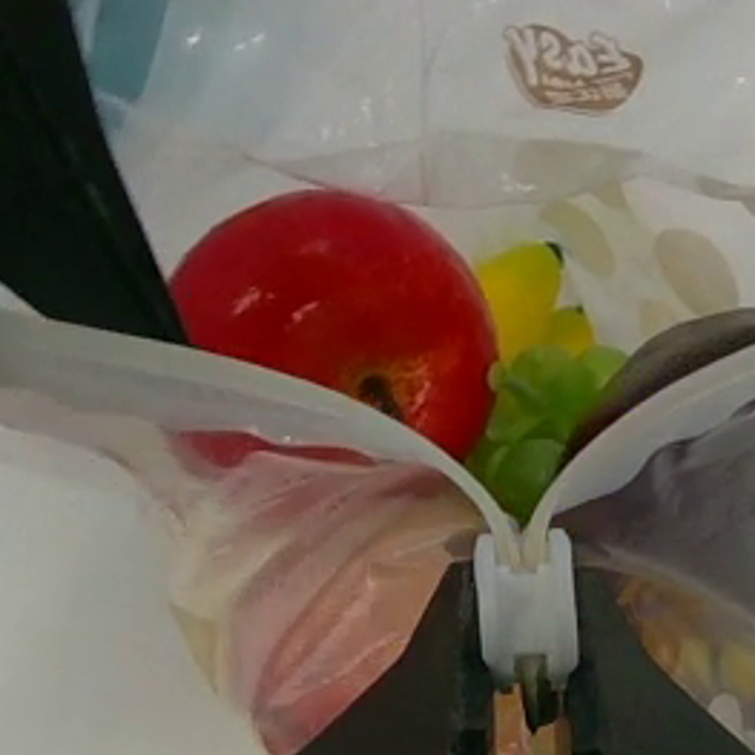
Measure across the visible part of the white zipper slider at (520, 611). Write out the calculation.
Real span ≈ 1.1 cm
Opposite edges: (476, 614), (574, 608)
Span in pixels = √((574 − 476)² + (614 − 608)²) = 98 px
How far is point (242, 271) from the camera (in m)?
0.230
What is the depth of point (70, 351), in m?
0.128
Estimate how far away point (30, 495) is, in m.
0.371
